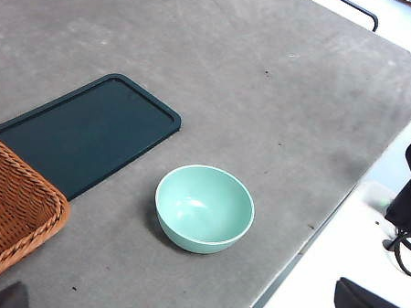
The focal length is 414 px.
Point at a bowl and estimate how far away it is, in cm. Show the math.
Position in the image: (204, 208)
Opposite edges: (204, 165), (204, 254)
Size in the image = 254 - 165 = 89 px
Real size ≈ 11.5 cm
Distance from the camera = focal length · real size / size in the image = 414 · 11.5 / 89 = 53.5 cm
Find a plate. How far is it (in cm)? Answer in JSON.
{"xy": [89, 131], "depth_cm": 60.7}
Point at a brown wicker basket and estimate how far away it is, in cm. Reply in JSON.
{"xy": [22, 201], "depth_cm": 47.8}
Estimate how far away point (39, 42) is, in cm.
73.5
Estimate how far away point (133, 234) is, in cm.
51.2
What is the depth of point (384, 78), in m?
0.852
